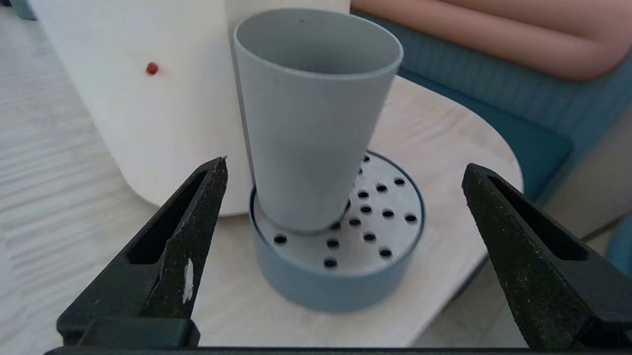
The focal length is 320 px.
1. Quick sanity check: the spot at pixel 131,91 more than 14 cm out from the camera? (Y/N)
Y
